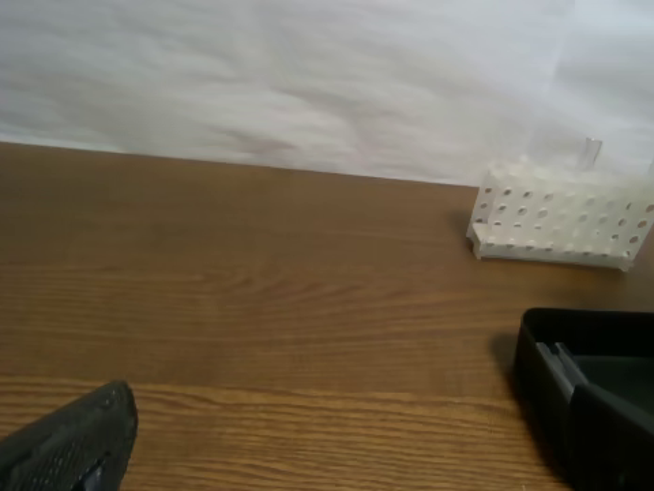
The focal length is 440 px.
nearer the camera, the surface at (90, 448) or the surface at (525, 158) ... surface at (90, 448)
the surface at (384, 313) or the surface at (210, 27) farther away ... surface at (210, 27)
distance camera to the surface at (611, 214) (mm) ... 447
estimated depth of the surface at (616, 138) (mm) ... 595
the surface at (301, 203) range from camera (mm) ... 535
